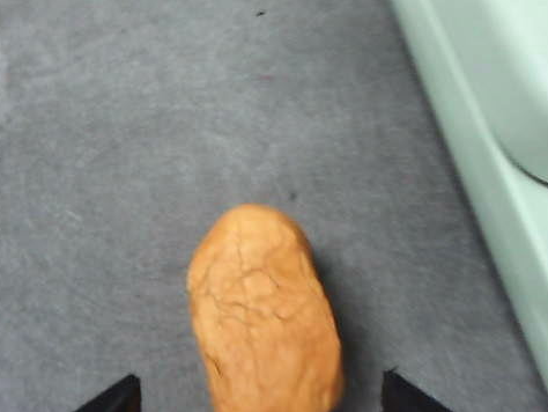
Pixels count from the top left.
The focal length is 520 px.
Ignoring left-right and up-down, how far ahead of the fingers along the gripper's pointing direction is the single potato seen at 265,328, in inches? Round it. 2
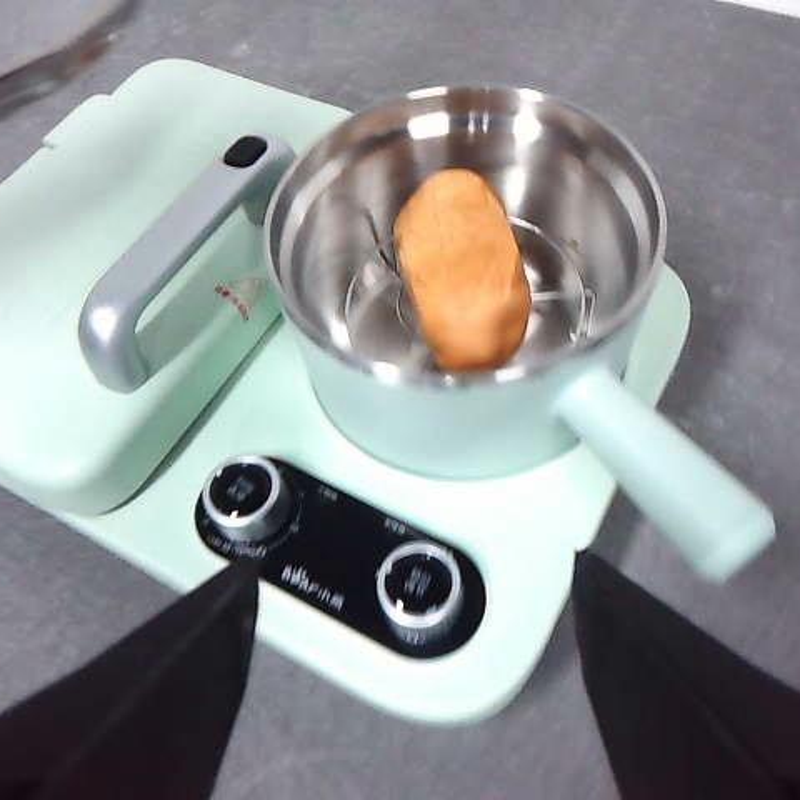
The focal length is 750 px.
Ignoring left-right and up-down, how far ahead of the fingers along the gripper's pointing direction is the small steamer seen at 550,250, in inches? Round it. 9
